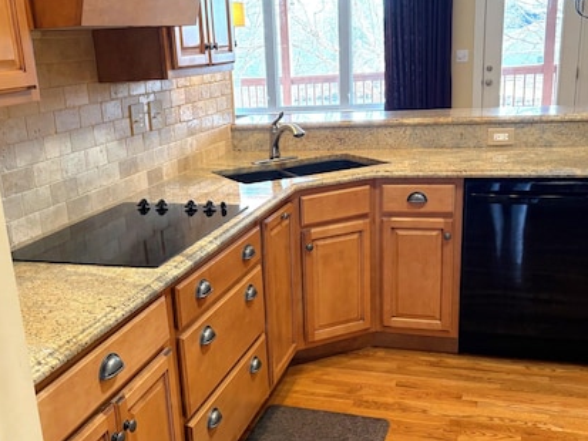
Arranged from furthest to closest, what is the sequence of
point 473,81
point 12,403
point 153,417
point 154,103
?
point 473,81
point 154,103
point 153,417
point 12,403

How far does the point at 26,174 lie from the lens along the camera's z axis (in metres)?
2.09

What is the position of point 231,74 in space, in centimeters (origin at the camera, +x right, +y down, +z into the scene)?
(-35, -80, 376)

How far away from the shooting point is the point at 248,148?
12.1 feet

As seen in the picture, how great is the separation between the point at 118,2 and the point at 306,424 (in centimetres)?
167

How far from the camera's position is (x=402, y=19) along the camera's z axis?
22.7 ft

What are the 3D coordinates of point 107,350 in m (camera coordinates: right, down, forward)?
(-0.41, 0.29, 1.45)

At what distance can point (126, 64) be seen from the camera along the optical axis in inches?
97.1

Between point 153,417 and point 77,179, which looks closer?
point 153,417

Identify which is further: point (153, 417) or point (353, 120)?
point (353, 120)

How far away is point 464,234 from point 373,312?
1.84 feet

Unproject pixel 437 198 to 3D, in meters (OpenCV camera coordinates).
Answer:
(0.62, -0.09, 2.99)

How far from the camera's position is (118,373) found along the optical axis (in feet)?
4.93

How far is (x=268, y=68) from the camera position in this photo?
7612mm

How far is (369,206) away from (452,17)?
439cm

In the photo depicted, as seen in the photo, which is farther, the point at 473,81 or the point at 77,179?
the point at 473,81

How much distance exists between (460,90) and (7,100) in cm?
599

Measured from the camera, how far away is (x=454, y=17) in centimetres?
685

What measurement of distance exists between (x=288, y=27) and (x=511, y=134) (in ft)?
14.8

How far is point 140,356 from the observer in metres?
1.61

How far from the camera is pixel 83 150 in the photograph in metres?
2.39

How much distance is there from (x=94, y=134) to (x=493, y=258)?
1753 mm

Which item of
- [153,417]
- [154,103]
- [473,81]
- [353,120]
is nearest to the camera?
[153,417]
